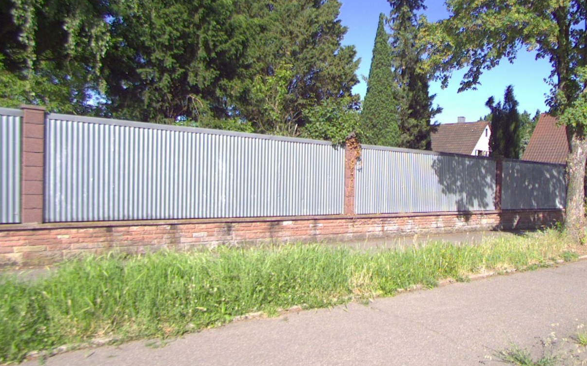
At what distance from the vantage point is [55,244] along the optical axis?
7589 millimetres

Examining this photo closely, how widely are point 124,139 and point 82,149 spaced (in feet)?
2.16

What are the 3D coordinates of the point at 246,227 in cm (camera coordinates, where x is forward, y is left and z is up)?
(943, 88, -83)

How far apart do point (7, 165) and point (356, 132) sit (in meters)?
6.68

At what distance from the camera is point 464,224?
1344 cm

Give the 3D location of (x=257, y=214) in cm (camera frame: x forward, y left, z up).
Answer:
(964, 69, -60)

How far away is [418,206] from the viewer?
40.3 ft

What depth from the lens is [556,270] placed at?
778 cm

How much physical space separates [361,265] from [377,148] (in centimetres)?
531

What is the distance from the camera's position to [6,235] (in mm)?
7257

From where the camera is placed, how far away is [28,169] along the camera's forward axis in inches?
291

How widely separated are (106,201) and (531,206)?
13.3m

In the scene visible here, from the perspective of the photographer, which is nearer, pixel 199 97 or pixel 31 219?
pixel 31 219

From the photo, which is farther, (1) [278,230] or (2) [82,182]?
(1) [278,230]

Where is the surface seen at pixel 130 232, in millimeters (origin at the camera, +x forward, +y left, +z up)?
(8219, 2651, -796)

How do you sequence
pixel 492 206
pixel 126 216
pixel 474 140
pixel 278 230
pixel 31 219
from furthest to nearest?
pixel 474 140 → pixel 492 206 → pixel 278 230 → pixel 126 216 → pixel 31 219

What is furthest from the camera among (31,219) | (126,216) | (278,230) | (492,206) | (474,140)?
(474,140)

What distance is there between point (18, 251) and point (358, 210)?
658cm

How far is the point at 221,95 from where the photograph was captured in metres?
11.2

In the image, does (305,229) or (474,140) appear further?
(474,140)

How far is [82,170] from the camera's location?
307 inches

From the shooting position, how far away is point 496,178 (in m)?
14.3

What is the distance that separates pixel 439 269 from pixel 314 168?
406 centimetres
